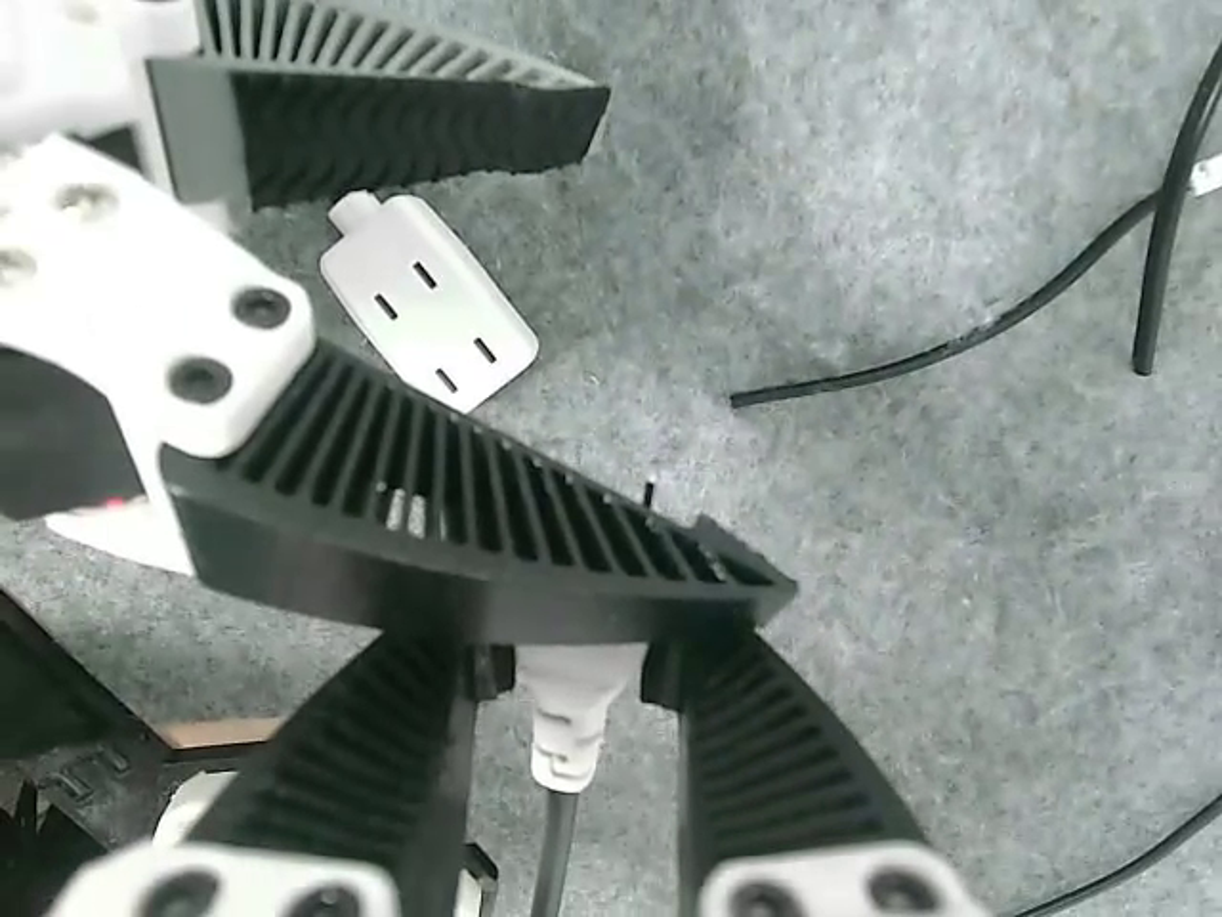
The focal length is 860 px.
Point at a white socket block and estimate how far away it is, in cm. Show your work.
Location: (430, 325)
Endpoints: (367, 336), (472, 254)
Size in the image = √((472 - 367)² + (336 - 254)²) = 133 px
Actual size ≈ 3.2 cm
Distance = focal length × actual size / size in the image = 860 × 3.2 / 133 = 20.7 cm
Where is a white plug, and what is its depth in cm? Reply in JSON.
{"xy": [569, 734], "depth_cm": 12.4}
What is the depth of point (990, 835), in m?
0.288
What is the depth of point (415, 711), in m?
0.097
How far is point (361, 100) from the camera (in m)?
0.126
